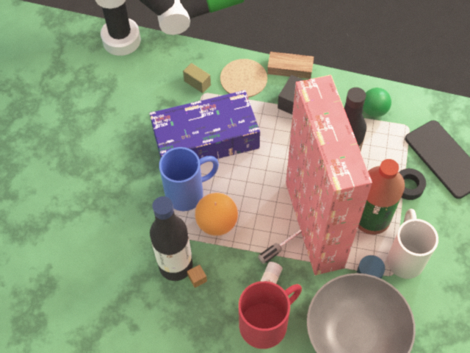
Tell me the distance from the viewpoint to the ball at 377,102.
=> Around 1.36 meters.
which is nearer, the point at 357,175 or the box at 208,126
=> Looks like the point at 357,175.
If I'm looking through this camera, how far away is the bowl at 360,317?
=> About 1.21 meters from the camera.
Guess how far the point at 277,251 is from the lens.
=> 1.25 meters.
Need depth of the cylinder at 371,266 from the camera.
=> Roughly 1.22 meters from the viewpoint.
